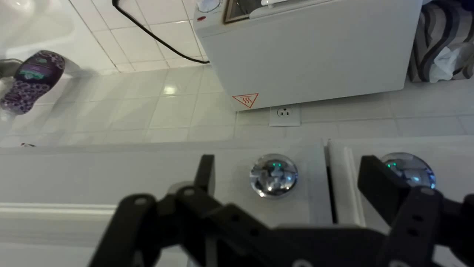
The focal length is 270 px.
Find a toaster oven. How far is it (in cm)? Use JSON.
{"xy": [311, 55], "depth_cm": 49.0}
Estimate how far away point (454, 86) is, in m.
0.59
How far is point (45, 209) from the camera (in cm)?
21.0
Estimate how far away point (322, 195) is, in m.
0.18
